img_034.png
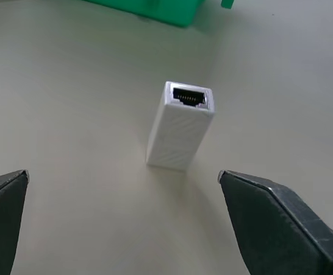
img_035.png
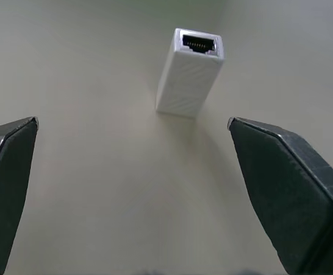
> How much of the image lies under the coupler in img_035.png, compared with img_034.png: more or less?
More
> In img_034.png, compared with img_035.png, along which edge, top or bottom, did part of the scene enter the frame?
Top
